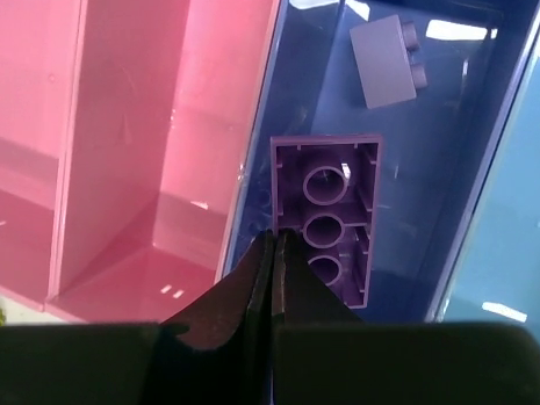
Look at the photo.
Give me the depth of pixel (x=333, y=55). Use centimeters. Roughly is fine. 20 cm
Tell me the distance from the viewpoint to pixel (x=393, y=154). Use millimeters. 205 mm
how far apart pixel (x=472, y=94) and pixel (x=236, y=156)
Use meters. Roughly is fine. 0.11 m
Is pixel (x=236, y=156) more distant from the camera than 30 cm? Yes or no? no
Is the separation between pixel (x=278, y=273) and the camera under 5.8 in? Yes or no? yes
